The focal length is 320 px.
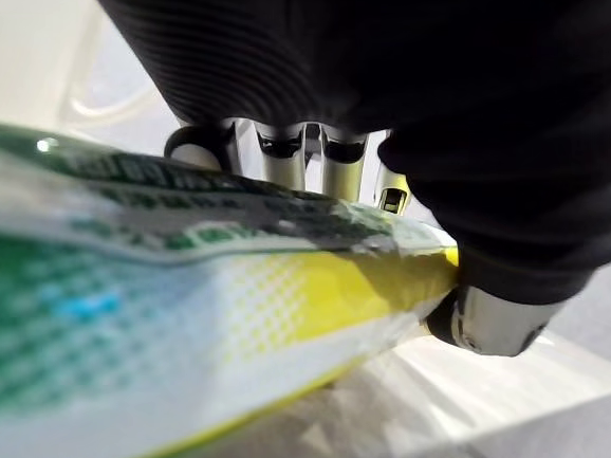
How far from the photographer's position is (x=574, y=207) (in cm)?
4.3

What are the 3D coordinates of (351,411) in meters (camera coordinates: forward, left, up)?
(0.122, -0.018, -0.072)

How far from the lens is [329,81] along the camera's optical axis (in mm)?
56

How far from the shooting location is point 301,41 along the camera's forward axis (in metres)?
0.052

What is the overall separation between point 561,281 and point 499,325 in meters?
0.028

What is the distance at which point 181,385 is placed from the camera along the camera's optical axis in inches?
1.81

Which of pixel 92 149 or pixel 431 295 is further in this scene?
pixel 431 295

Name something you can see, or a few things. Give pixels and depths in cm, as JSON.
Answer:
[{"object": "tube", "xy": [187, 275], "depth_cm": 5.1}]

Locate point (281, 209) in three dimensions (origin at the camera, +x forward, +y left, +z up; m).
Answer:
(0.070, 0.005, 0.004)

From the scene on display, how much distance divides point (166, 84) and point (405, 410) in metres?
0.138

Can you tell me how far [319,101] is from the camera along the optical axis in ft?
0.214

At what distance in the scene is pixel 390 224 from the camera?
0.289ft

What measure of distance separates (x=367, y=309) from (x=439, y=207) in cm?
2.7

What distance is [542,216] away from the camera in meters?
0.047

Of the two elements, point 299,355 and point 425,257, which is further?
point 425,257

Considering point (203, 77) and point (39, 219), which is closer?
point (39, 219)

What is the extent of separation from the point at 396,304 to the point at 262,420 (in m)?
0.069

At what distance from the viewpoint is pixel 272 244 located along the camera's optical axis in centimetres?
6.3
